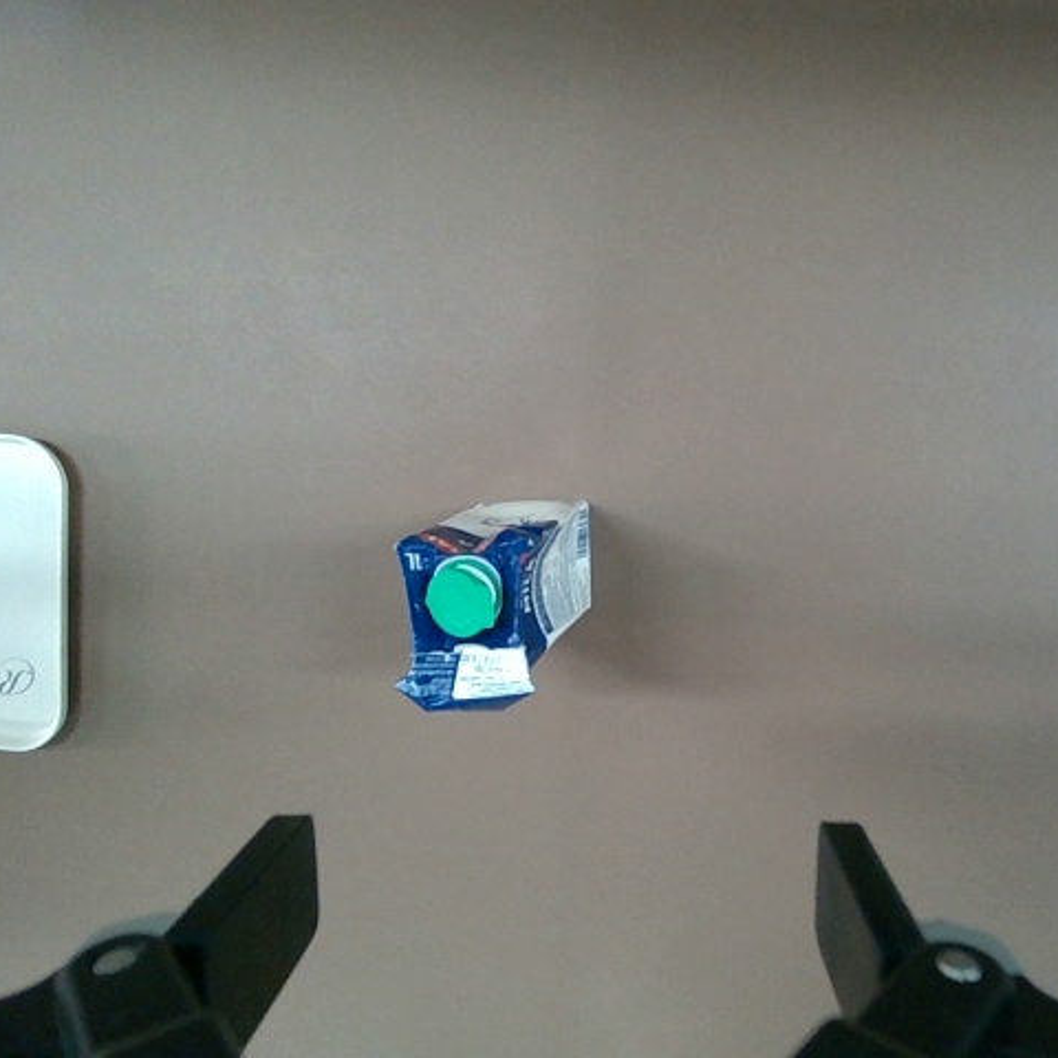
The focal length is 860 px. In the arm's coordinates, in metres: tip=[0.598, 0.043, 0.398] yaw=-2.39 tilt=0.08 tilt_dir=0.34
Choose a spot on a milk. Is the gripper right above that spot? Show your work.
Milk: at (486, 618)
Spot straight below the gripper: (652, 572)
Offset right in the picture ≈ -0.065 m
Offset up in the picture ≈ 0.006 m, after correcting for the viewing angle (in raw pixels, the point is below the landing spot)
Picture right, in the arm's axes = (cos(yaw), sin(yaw)) = (cos(-2.39), sin(-2.39)) = (-0.731, -0.683)
Picture up, in the arm's axes = (-sin(yaw), cos(yaw)) = (0.683, -0.731)
Move = offset right × picture right + offset up × picture up = -0.065 × (-0.731, -0.683) + 0.006 × (0.683, -0.731) = (0.052, 0.040) m
Goal = tip + move = (0.598, 0.043) + (0.052, 0.040) = (0.650, 0.083) m
Length of the move = √(0.052² + 0.040²) = 0.066 m
Lined up (within 0.02 m)? 0.066 ≥ 0.02, so no
